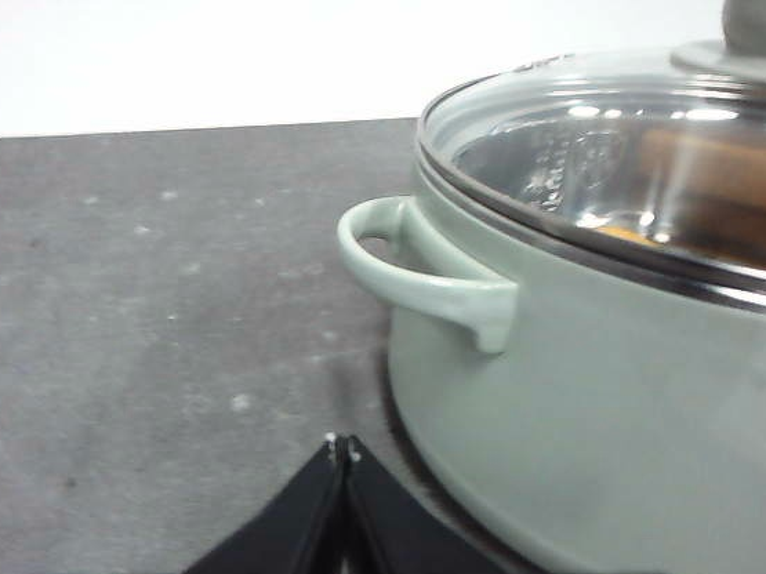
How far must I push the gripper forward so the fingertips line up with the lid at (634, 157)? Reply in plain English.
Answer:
For the fingertips to be even with the lid at (634, 157), the arm must advance 22.3 centimeters.
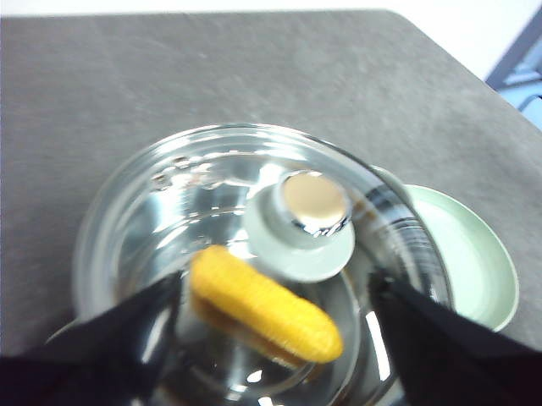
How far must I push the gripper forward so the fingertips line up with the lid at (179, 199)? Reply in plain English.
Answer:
For the fingertips to be even with the lid at (179, 199), the arm must advance 16.9 centimeters.
